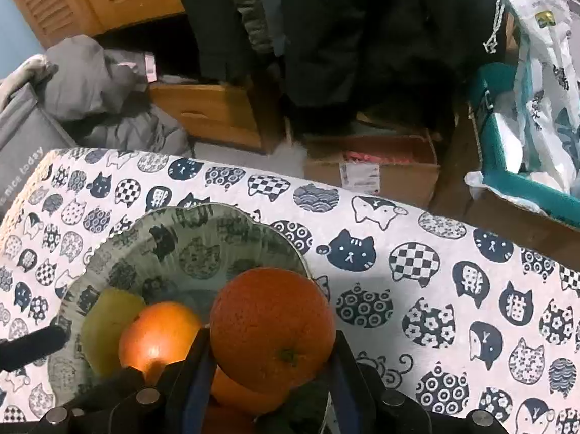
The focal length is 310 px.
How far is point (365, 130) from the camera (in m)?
0.64
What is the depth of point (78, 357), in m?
0.25
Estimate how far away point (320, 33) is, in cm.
31.4
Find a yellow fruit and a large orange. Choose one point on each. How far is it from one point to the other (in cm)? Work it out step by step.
Yellow fruit: at (117, 308), depth ≈ 22.3 cm
Large orange: at (272, 331), depth ≈ 9.5 cm
Offset across the image ≈ 12.0 cm
Depth offset = 22.3 - 9.5 = 12.8 cm
Total distance = sqrt(offset across the image^2 + depth offset^2) = sqrt(12.0^2 + 12.8^2) = 17.5 cm
